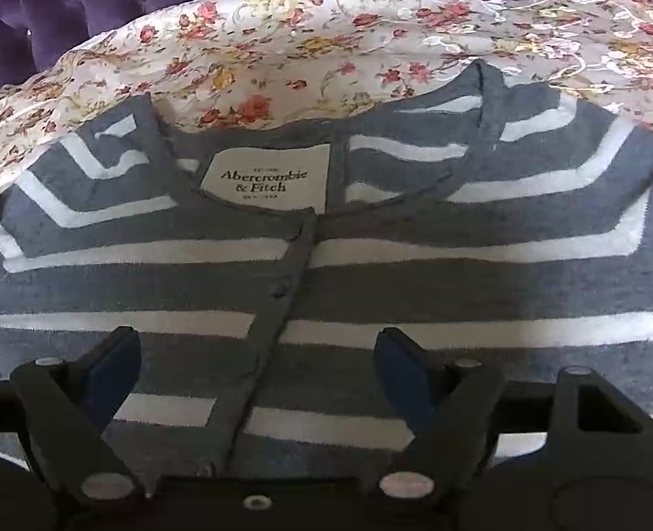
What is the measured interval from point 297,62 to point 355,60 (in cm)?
4.3

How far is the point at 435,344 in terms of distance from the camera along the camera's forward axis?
0.591ft

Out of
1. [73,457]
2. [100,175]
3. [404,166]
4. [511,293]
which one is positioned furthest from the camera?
[100,175]

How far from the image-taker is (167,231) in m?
0.237

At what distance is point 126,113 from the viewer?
320 mm

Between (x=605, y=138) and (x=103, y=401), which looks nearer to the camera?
(x=103, y=401)

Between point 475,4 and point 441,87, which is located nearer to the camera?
point 441,87

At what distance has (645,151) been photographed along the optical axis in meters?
0.215

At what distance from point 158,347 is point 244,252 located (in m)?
0.057

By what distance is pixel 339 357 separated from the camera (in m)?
0.183

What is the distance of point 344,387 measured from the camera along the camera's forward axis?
0.175 m

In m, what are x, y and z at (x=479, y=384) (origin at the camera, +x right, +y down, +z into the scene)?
(0.029, 0.022, 0.090)

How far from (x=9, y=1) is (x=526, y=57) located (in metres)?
0.632

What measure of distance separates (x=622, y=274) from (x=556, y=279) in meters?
0.029

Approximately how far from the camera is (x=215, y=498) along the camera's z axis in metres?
0.057

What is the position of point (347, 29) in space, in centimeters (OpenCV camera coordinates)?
(2.2, -19.9, 40.1)

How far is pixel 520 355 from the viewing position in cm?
17.0

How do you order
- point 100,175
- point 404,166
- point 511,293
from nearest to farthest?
point 511,293, point 404,166, point 100,175

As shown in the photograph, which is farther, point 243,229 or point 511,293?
point 243,229

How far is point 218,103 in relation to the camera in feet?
1.123

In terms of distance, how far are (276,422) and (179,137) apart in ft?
0.716

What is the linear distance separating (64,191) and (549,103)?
0.295m

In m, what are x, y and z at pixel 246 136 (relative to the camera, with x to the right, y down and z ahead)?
(-0.048, -0.079, 0.303)
